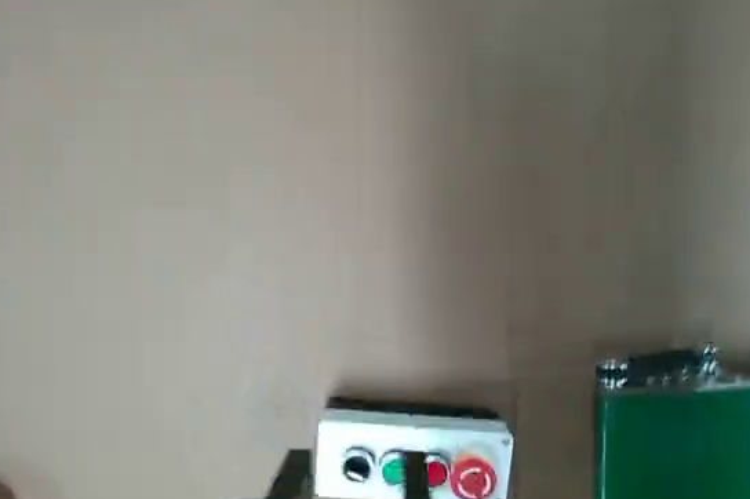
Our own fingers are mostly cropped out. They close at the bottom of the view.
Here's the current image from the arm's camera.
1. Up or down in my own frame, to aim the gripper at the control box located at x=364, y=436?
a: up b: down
b
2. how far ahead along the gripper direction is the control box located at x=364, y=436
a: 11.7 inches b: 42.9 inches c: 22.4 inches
a
